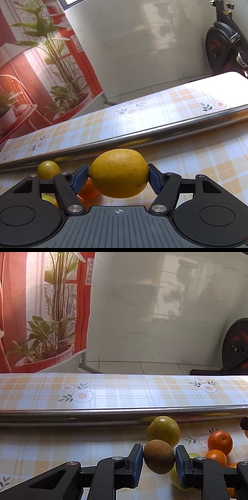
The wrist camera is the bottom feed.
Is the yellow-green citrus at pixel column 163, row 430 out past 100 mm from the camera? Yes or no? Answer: Yes.
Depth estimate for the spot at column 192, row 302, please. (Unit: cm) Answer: The camera is 133 cm from the spot at column 192, row 302.
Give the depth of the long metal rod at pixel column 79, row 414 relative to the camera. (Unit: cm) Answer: Roughly 29 cm.
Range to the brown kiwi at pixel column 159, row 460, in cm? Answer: Close to 13 cm.
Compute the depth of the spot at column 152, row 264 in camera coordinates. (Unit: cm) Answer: 116 cm from the camera.
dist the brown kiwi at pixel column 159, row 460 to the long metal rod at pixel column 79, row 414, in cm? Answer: approx 18 cm
